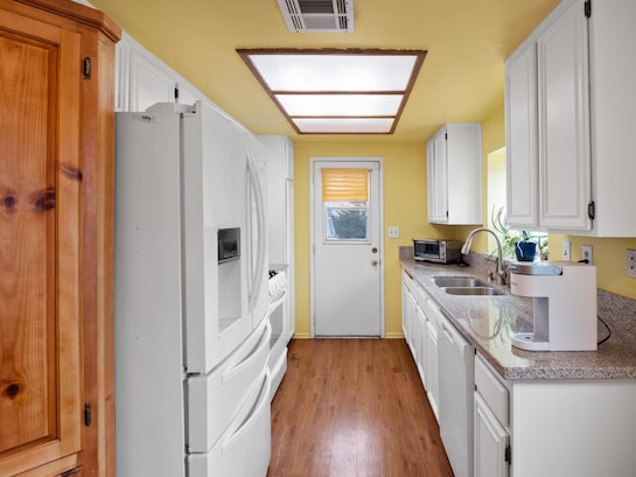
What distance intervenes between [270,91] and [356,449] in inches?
92.2

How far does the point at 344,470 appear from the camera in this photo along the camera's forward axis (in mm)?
2059

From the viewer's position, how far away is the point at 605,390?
45.8 inches

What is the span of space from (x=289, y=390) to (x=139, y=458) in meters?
1.89

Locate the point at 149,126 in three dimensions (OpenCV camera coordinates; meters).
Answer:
(-0.54, -0.37, 1.22)

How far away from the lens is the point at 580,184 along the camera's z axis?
1.32m

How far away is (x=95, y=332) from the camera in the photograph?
110cm

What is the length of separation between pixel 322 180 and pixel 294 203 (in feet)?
1.43

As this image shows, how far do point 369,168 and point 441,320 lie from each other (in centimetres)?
259

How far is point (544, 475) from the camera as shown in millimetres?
1173

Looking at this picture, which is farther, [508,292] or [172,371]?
[508,292]

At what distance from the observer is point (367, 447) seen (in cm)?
225

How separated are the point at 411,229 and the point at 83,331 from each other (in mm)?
3676

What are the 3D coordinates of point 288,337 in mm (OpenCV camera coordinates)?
(-299, 1046, 3912)

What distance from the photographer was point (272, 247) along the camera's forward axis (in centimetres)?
387

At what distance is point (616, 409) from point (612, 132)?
939 millimetres

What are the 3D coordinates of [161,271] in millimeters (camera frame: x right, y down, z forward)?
(-505, 106, 1222)

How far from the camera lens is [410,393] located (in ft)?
9.49

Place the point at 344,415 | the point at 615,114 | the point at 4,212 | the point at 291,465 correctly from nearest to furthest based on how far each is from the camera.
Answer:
the point at 4,212 → the point at 615,114 → the point at 291,465 → the point at 344,415

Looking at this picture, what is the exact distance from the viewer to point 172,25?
1651 mm

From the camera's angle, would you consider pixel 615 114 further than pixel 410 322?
No

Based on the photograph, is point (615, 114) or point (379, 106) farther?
point (379, 106)

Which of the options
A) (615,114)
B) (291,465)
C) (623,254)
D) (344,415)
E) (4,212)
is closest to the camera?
(4,212)
